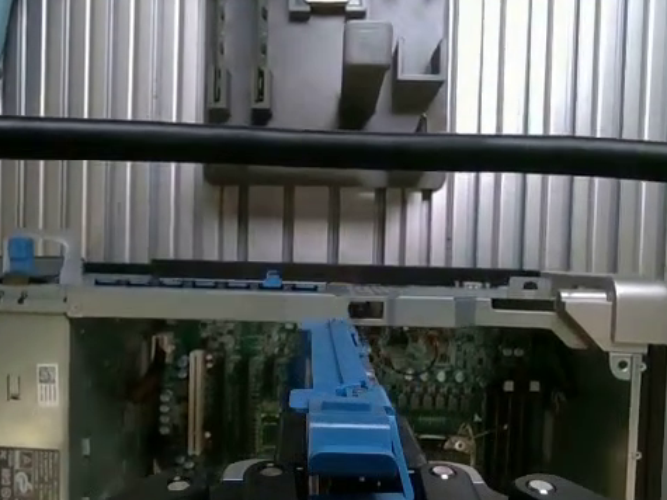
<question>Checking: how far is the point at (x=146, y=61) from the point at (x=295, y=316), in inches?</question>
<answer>11.8 inches</answer>
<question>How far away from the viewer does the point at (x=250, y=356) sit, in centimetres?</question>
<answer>46.2 centimetres</answer>
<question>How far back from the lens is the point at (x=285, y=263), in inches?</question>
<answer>18.5 inches</answer>
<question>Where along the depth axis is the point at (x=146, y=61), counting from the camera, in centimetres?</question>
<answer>48.0 centimetres</answer>
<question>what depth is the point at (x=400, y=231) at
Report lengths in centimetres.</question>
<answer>48.4 centimetres</answer>
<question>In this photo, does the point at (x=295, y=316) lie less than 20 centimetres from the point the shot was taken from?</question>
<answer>nope</answer>
